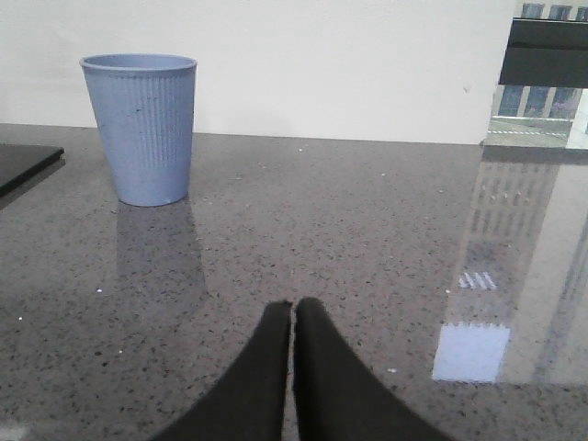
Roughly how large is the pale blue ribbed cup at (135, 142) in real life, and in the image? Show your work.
True size ≈ 12.3 cm
Endpoints: (133, 204), (138, 54)
Apparent size = √((138 - 133)² + (204 - 54)²) = 150 px
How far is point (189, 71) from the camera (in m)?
0.328
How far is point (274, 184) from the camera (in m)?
0.423
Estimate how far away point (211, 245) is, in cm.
31.2
